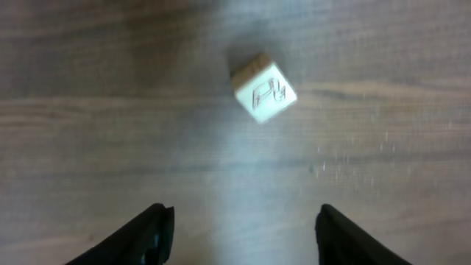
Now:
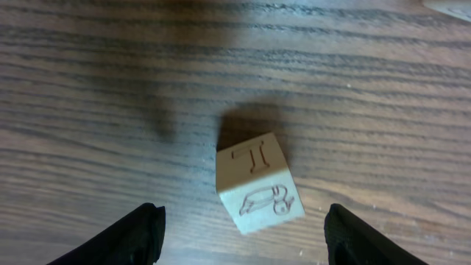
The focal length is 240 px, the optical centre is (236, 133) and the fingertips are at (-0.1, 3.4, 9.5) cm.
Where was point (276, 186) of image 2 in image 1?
[271, 80]
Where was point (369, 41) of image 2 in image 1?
out of view
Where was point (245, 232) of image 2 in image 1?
[261, 122]
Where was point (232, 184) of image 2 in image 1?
[242, 86]
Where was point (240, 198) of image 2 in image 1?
[250, 96]
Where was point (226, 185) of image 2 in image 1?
[238, 88]
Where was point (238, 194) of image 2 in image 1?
[248, 93]
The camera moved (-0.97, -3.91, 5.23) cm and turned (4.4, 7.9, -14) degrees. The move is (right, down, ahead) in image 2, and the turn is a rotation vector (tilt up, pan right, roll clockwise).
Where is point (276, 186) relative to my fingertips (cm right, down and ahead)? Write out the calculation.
Same point in image 1: (271, 80)
Lens distortion: small
Without the rotation = (271, 80) rotated by (-4.4, -7.9, 14) degrees = (247, 105)
Shift in y = 105 - 186 = -81 px
Pixels from centre = 105 - 133 = -28 px
Depth = (focal length · move down - pixels from centre · move ahead) / shift = (240 · (-3.91) - (-28) · 5.23) / (-81) = (-938.4 - (-146.44)) / (-81) = -791.96 / (-81) = 9.8 cm
Right of the camera = (x - centre x) · depth / focal length = (276 - 236) · 9.8 / 240 = 1.6 cm
Down from the camera = (y - centre y) · depth / focal length = (186 - 133) · 9.8 / 240 = 2.2 cm
Offset = (right, down, depth) - fingertips = (1.6, 2.2, 9.8) - (-0.1, 3.4, 9.5) = (1.7, -1.2, 0.3) cm
Would closing now pinch that exact spot? maybe
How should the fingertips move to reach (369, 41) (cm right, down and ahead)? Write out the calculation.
Same point in image 1: out of view, so can't triangulate
Depth ≈ 10.2 cm
Right of the camera = (x - centre x) · depth / focal length = (369 - 236) · 10.2 / 240 = 5.7 cm
Down from the camera = (y - centre y) · depth / focal length = (41 - 133) · 10.2 / 240 = -3.9 cm
Offset = (right, down, depth) - fingertips = (5.7, -3.9, 10.2) - (-0.1, 3.4, 9.5) = (5.8, -7.3, 0.7) cm
Would closing now pinch that exact spot? no
